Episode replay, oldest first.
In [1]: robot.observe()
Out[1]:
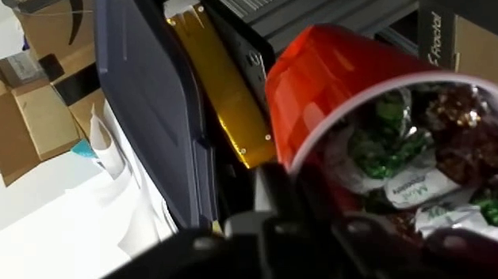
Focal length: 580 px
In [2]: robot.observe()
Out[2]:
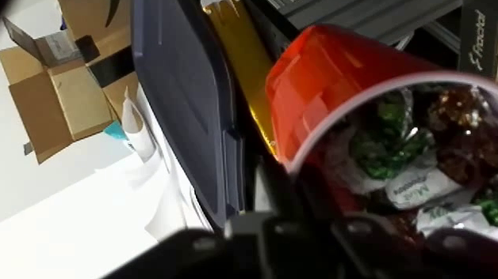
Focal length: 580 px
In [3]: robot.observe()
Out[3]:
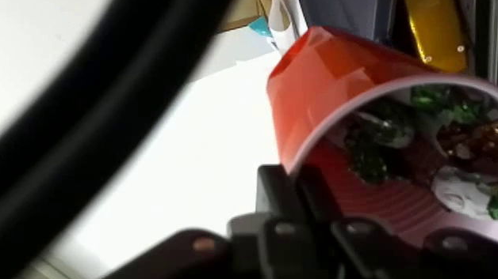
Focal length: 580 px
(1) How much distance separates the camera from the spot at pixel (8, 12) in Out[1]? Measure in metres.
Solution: 1.361 m
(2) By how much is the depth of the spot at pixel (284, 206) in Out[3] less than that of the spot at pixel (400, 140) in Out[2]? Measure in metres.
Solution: 0.041 m
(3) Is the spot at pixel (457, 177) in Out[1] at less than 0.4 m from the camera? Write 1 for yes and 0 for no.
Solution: 1
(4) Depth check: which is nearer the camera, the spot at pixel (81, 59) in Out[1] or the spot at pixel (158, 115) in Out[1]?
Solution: The spot at pixel (158, 115) in Out[1]
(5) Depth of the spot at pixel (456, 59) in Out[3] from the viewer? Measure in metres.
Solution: 0.544 m
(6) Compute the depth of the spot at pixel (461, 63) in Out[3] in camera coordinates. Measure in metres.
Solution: 0.546 m
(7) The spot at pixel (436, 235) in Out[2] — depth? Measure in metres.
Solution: 0.130 m
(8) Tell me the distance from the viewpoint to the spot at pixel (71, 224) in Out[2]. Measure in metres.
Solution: 1.867 m
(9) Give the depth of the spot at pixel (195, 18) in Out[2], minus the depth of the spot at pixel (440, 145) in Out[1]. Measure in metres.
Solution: 0.378 m
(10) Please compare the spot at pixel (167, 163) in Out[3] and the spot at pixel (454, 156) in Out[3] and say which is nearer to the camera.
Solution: The spot at pixel (454, 156) in Out[3]
